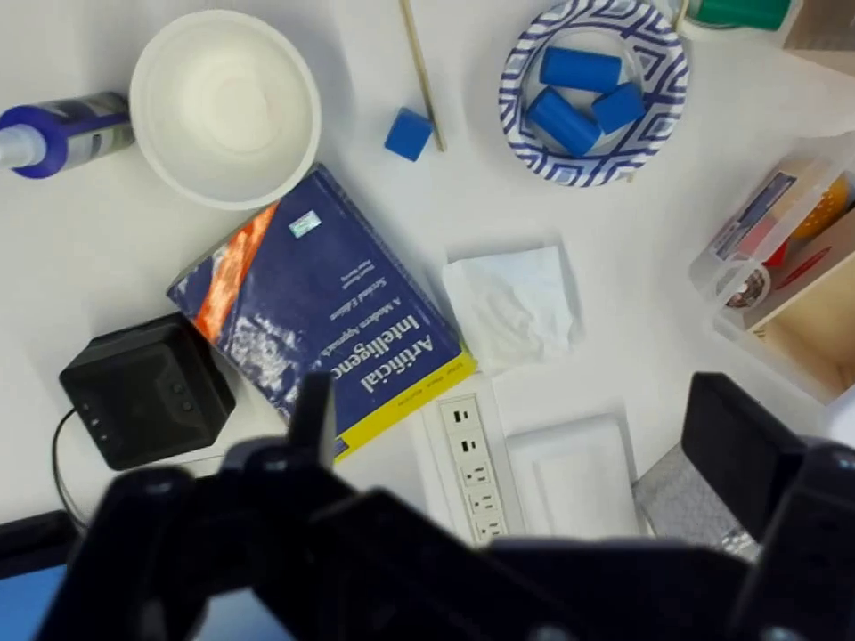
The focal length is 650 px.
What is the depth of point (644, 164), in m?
0.55
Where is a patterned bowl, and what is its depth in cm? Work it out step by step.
Position in the image: (660, 125)
Opposite edges: (498, 93), (686, 93)
Span in pixels = 686 - 498 = 188 px
True span: about 15.1 cm
Distance from the camera = focal length * true span / span in pixels = 650 * 15.1 / 188 = 52.2 cm
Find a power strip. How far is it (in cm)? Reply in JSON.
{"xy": [475, 472], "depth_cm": 72.4}
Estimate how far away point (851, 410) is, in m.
0.52
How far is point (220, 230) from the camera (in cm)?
63.3
